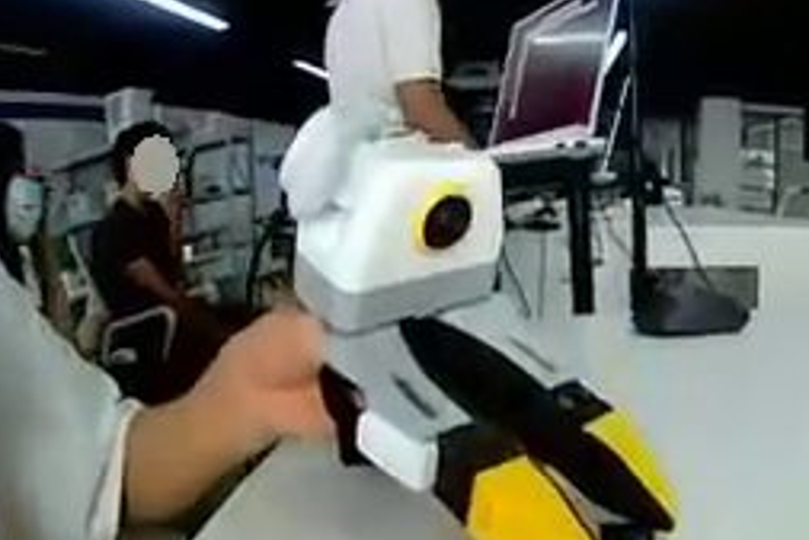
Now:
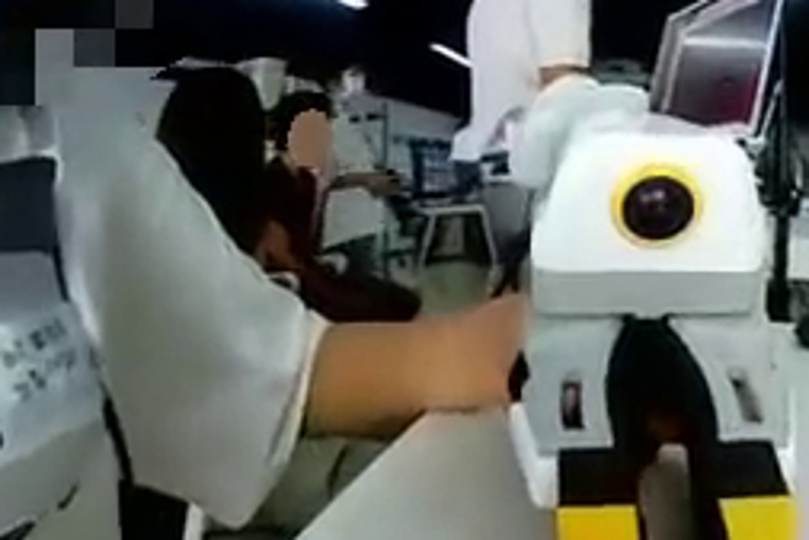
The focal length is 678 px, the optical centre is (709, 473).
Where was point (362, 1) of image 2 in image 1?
[224, 22]
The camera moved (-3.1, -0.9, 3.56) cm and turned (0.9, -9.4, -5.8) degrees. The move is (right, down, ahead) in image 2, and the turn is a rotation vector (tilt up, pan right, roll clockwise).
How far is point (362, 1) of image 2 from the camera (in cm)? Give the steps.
In image 1: (224, 22)
Lens distortion: too large to triangulate
Depth ≈ 386.8 cm
